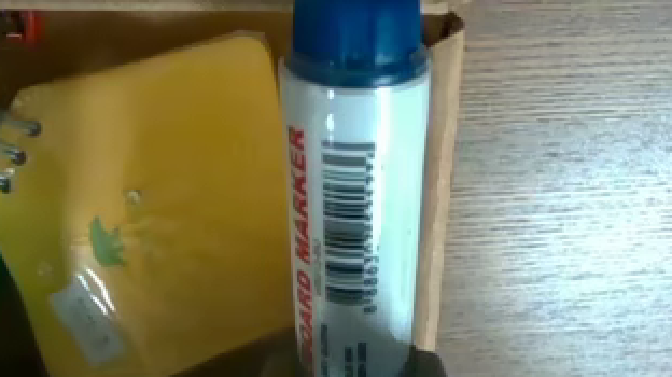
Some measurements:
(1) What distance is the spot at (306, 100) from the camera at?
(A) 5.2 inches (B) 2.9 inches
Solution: (B)
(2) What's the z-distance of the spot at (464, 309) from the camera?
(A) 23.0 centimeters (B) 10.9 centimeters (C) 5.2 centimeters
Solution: (A)
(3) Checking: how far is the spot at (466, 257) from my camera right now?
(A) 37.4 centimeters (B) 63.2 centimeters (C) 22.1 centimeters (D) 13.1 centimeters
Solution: (C)
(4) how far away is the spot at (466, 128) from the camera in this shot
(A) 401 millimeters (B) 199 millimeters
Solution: (B)
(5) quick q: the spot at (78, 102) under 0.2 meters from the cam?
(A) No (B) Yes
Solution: (B)
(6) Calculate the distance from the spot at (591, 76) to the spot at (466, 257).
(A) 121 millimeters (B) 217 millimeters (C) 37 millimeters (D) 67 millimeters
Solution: (D)
